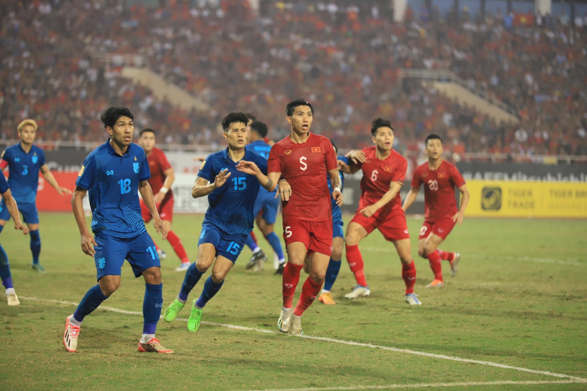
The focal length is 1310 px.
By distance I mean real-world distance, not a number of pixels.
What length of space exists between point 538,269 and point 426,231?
5308 millimetres

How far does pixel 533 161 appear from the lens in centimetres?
5847

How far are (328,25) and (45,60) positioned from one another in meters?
22.5

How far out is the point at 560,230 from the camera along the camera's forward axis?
44.7 meters

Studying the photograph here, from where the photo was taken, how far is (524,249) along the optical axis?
3294 centimetres

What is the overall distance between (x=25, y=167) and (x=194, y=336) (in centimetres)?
933

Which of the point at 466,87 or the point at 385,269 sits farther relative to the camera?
the point at 466,87

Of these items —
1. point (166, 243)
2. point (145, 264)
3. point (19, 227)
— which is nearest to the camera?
point (145, 264)

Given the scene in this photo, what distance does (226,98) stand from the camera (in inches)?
2650

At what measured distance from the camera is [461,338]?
537 inches

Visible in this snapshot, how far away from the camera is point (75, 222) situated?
4159 cm

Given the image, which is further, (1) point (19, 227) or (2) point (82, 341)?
(1) point (19, 227)

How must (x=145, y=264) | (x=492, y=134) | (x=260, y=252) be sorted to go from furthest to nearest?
(x=492, y=134)
(x=260, y=252)
(x=145, y=264)

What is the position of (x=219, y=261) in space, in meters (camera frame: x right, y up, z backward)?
(-0.78, -0.69, -13.88)

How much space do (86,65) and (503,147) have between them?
21693 mm

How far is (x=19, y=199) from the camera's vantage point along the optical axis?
866 inches

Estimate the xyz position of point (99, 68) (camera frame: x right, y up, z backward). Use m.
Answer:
(-9.53, 6.24, -64.62)

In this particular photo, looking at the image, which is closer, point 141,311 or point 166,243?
point 141,311

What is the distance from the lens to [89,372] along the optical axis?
415 inches

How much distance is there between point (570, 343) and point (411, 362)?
7.78 ft

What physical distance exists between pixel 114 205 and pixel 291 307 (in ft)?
9.67

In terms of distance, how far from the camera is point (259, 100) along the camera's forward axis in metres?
67.7

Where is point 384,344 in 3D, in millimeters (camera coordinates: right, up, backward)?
(905, -1475, -13023)
